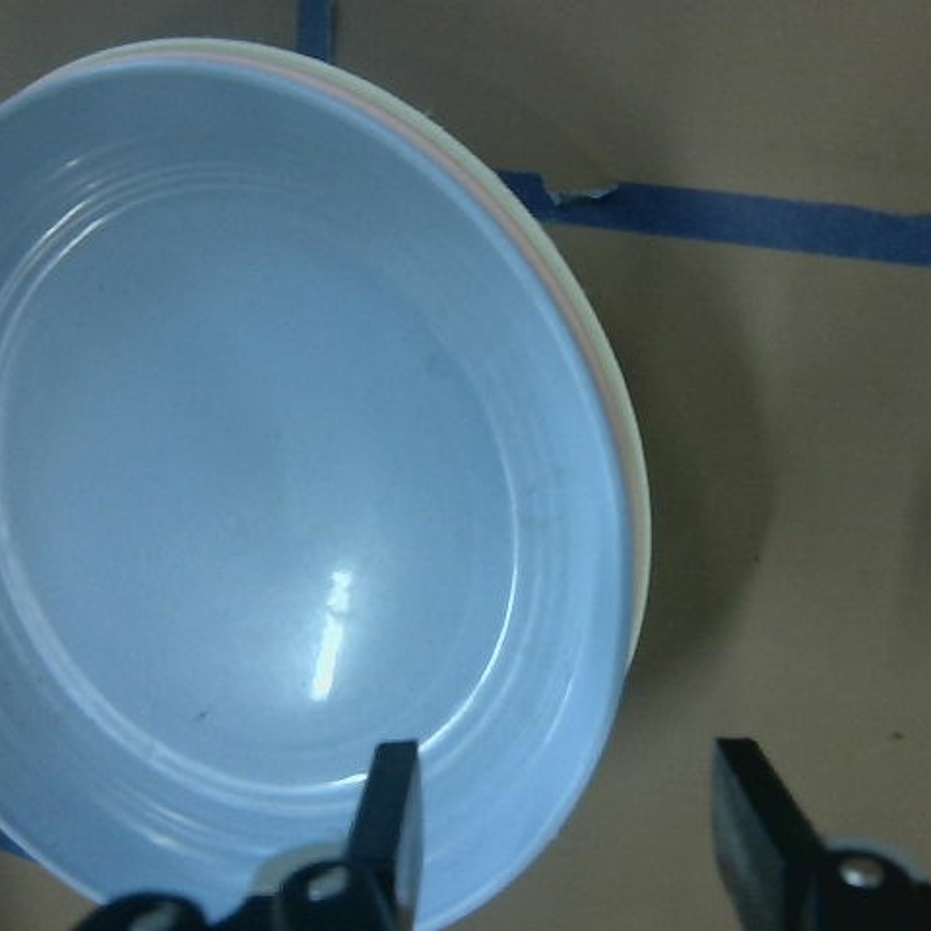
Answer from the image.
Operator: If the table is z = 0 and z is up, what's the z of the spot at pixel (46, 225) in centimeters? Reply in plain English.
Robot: It's 2.0 cm up.
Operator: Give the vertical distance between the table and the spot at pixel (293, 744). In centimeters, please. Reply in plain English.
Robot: Its height is 1.6 cm.
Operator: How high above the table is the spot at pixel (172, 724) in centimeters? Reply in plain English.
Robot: It's 1.9 cm up.
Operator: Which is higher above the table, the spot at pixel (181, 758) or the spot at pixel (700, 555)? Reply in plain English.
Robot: The spot at pixel (181, 758) is higher.
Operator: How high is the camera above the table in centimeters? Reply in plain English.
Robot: The camera is at 19.6 cm.
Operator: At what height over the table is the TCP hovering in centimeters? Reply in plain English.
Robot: The tips are 6.5 cm up.
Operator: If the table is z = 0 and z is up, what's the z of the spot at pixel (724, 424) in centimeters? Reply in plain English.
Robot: It's 0.0 cm up.
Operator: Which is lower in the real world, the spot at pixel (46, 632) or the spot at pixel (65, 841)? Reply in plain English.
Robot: It's the spot at pixel (46, 632).
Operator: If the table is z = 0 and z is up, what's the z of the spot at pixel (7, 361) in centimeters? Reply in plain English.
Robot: Its height is 1.7 cm.
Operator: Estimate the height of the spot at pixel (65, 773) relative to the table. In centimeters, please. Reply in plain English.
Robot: It's 3.1 cm up.
